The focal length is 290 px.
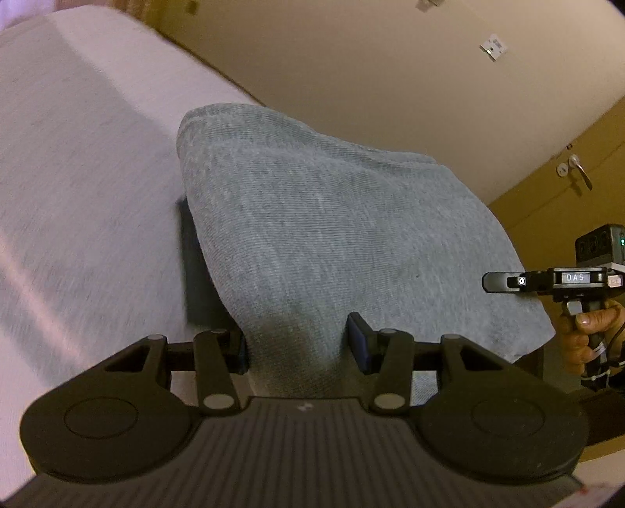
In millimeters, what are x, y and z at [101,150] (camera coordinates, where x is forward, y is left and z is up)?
(287, 272, 137)

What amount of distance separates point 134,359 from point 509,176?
1.457 meters

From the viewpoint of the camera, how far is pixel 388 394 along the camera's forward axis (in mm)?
66

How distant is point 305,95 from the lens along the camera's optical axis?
3.960ft

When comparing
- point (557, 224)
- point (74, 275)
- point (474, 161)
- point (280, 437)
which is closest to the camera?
point (280, 437)

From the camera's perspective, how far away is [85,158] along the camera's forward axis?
271 mm

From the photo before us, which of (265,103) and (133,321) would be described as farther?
(265,103)

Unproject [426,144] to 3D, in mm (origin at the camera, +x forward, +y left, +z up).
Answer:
(1210, -540, 521)

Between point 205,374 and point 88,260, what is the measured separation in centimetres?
25.9

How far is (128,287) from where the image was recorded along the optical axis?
0.245 meters

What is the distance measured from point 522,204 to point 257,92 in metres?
1.315

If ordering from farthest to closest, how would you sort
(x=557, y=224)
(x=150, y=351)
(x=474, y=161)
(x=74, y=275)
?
1. (x=474, y=161)
2. (x=557, y=224)
3. (x=74, y=275)
4. (x=150, y=351)

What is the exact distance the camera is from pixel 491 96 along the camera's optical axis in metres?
0.908

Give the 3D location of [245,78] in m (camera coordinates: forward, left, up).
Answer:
(1.198, 0.321, 0.865)

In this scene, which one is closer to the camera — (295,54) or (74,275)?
(74,275)

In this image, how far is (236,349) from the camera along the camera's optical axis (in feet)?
0.328

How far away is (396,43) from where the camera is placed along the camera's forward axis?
2.955 ft

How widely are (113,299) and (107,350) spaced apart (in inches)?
2.01

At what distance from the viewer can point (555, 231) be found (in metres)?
0.823

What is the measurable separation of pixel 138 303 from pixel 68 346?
0.293 ft

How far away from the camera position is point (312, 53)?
1.026 meters

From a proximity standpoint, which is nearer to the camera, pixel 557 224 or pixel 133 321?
pixel 133 321

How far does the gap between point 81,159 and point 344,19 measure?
1.101m
